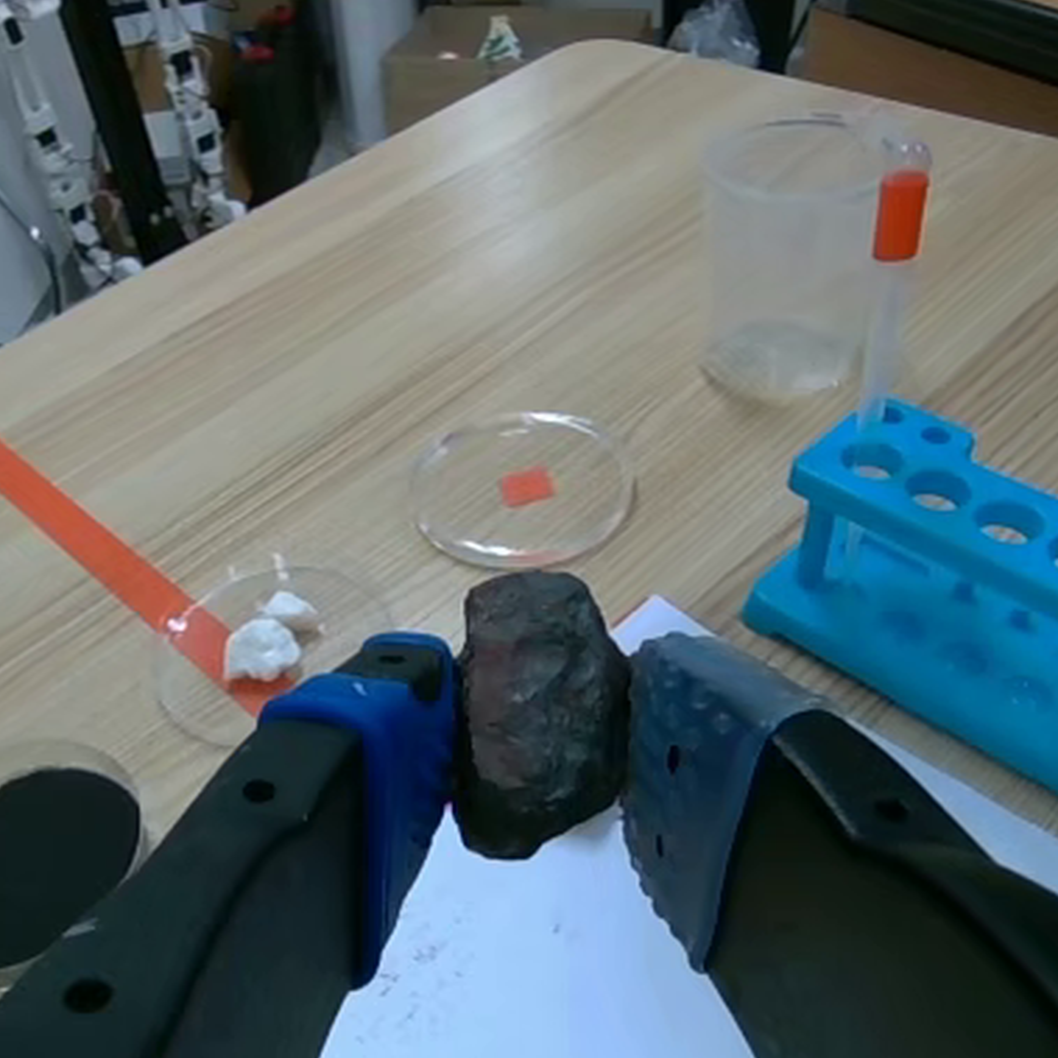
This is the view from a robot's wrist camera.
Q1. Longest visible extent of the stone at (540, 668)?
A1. 38 mm.

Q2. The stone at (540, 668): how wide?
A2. 23 mm.

